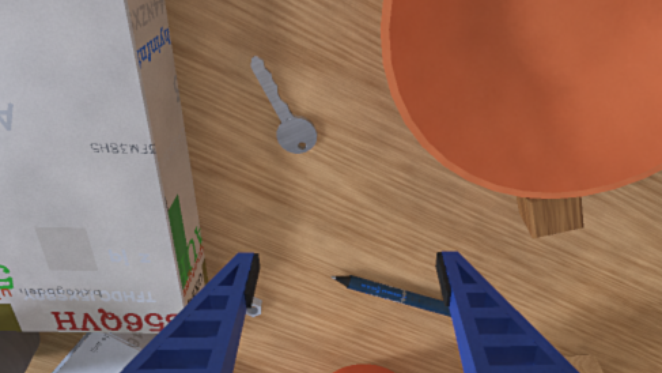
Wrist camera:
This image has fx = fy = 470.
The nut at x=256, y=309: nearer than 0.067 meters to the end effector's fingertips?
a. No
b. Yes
a
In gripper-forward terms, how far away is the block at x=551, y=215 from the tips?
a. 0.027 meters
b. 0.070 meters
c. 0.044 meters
b
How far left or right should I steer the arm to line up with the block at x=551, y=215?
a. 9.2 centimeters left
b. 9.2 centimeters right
b
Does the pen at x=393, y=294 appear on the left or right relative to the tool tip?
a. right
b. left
a
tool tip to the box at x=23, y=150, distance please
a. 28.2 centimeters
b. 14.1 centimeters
b
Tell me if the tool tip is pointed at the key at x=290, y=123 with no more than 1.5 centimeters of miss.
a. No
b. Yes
a
